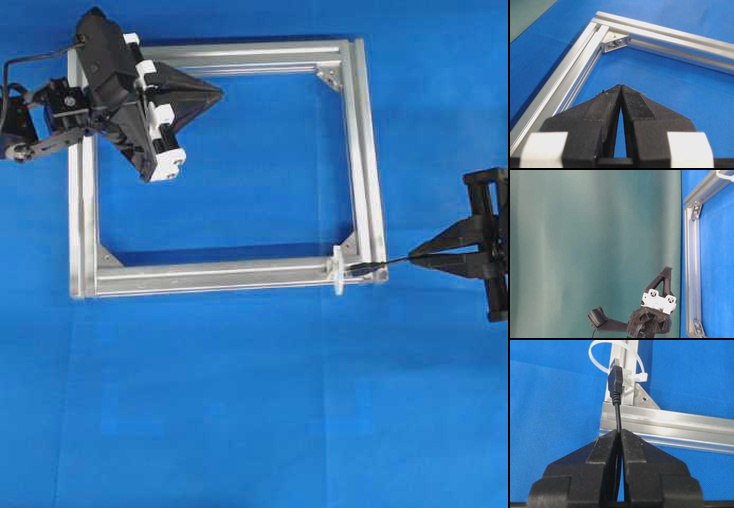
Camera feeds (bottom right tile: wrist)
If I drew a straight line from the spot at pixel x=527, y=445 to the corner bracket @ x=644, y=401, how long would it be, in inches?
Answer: approx. 5 inches
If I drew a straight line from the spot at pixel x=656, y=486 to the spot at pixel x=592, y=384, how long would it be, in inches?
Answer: approx. 8 inches
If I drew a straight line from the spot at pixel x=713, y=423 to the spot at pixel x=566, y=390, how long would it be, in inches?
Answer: approx. 6 inches
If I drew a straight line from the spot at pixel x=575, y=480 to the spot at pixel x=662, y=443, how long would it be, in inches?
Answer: approx. 7 inches
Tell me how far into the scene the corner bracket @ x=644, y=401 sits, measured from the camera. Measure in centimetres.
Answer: approx. 24 centimetres
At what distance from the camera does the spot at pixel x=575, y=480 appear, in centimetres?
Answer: approx. 8 centimetres
